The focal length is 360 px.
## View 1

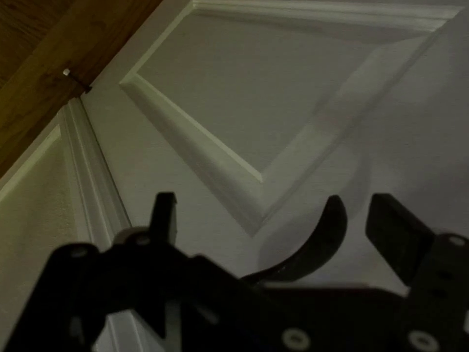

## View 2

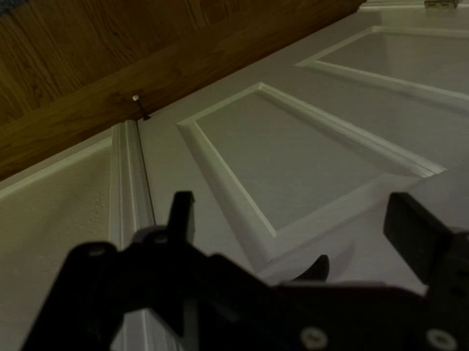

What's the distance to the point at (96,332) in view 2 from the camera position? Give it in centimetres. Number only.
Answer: 7.8
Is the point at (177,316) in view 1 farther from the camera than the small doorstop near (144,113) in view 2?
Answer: No.
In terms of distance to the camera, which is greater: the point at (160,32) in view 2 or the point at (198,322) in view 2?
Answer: point at (160,32) in view 2
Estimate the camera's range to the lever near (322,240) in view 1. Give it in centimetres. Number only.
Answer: 21.4
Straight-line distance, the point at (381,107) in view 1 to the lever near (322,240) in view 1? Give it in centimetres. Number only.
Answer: 17.1
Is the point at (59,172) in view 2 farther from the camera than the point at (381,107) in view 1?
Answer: Yes.
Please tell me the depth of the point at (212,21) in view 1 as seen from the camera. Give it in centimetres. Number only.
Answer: 72.1
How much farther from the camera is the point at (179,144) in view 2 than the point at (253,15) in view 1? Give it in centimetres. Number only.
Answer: 27.0
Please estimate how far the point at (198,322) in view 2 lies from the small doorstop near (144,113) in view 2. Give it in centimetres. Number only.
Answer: 117.3
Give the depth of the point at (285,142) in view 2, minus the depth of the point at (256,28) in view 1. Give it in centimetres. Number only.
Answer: 11.2
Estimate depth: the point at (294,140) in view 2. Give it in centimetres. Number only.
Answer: 67.8
